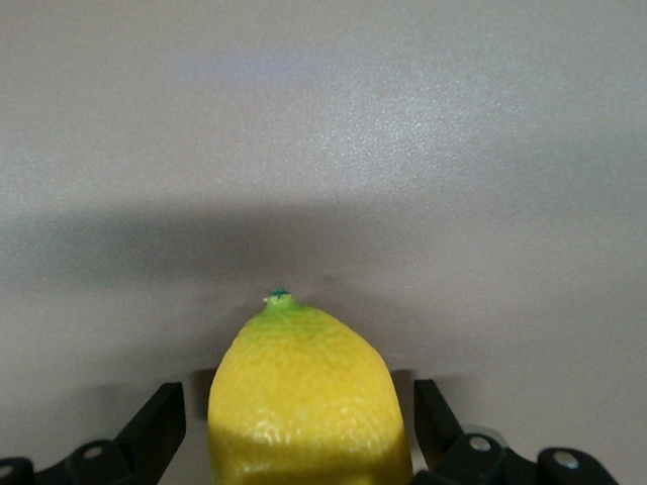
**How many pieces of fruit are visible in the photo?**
One

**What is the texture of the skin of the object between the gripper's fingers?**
Dimpled and slightly glossy

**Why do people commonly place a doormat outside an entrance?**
A doormat allows people to wipe dirt and moisture from their shoes before entering.

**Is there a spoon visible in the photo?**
No, there is not.

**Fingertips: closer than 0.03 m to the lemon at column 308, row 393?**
No.

